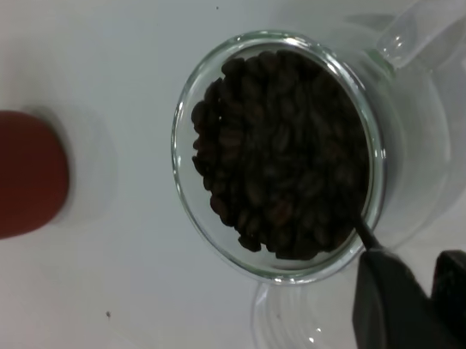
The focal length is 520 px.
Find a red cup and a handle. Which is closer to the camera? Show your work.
Red cup: at (2, 159), depth: about 34.5 cm
Handle: at (440, 22), depth: about 21.0 cm
Depths: 21.0 < 34.5
Closer to the camera: handle
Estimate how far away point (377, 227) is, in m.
0.238
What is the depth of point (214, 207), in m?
0.207
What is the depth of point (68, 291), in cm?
40.8
